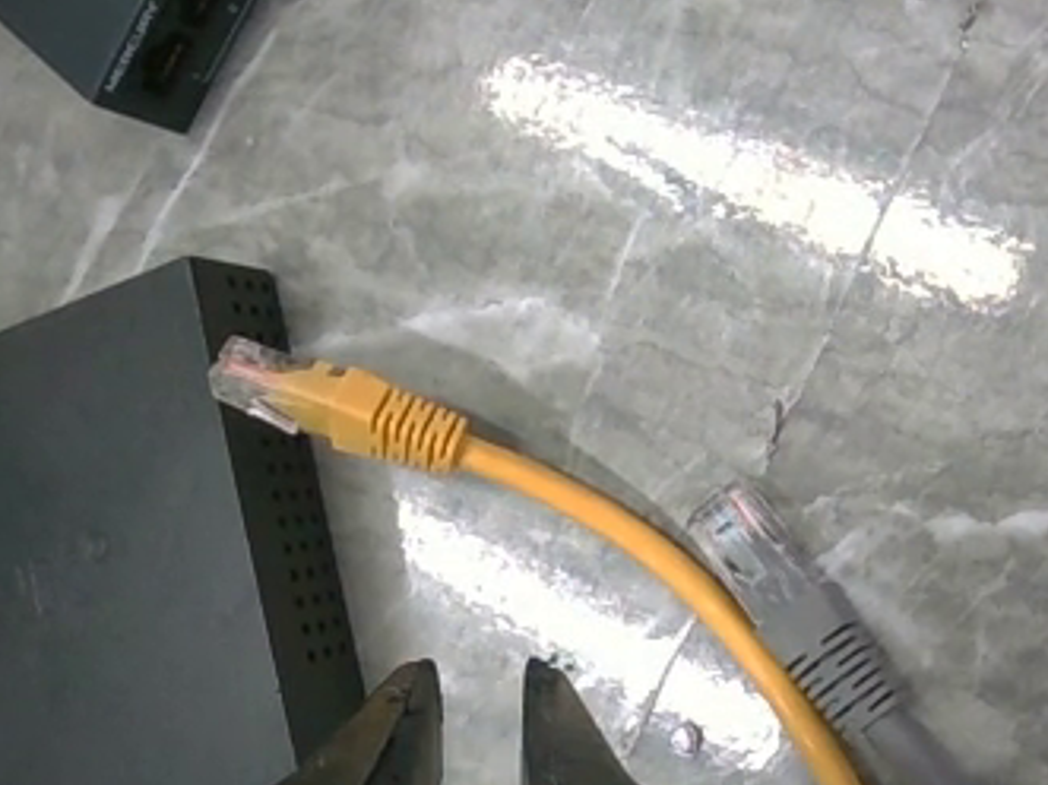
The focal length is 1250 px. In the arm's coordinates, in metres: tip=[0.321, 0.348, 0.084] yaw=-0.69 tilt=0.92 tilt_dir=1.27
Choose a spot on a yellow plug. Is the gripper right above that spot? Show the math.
Yellow plug: at (365, 419)
Where the gripper would land: (677, 633)
Offset right in the image ≈ -0.043 m
Offset up in the image ≈ 0.035 m
Image right, in the arm's axes = (cos(yaw), sin(yaw)) = (cos(-0.69), sin(-0.69)) = (0.771, -0.637)
Image up, in the arm's axes = (-sin(yaw), cos(yaw)) = (0.637, 0.771)
Move = offset right × image right + offset up × image up = -0.043 × (0.771, -0.637) + 0.035 × (0.637, 0.771) = (-0.011, 0.054) m
New position = tip + move = (0.321, 0.348) + (-0.011, 0.054) = (0.310, 0.402) m
Distance to move = √((-0.011)² + 0.054²) = 0.055 m
Lined up (within 0.02 m)? 0.055 ≥ 0.02, so no
